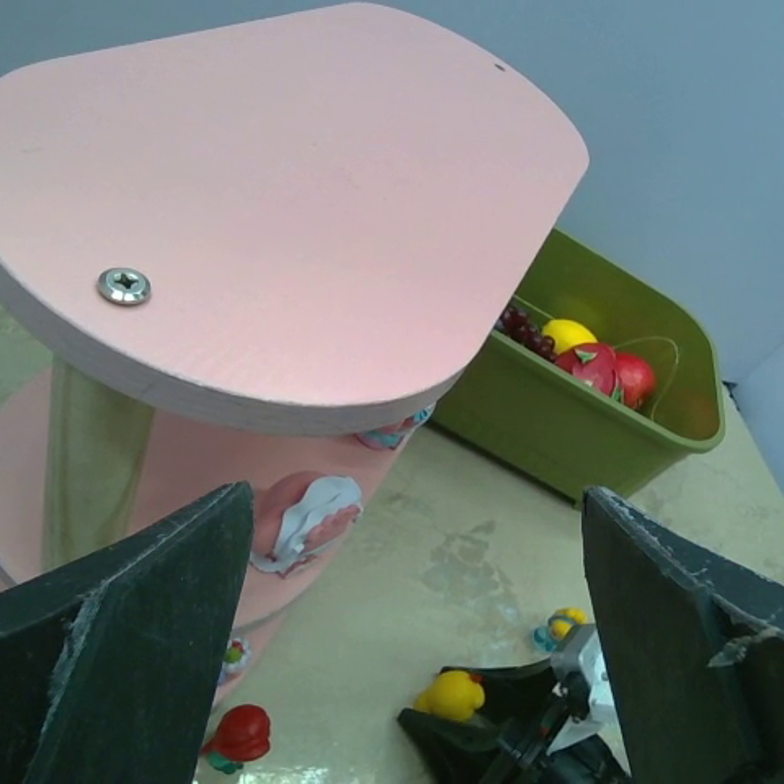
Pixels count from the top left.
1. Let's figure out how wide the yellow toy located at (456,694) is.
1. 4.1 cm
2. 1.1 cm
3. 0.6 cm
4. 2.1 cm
1.
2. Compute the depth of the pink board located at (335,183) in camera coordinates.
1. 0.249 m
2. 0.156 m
1.
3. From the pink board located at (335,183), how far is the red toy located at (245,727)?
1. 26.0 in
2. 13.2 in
2.
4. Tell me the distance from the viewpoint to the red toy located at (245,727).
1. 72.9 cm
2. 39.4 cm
2.
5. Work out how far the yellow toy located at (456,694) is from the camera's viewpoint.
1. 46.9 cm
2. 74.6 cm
1.
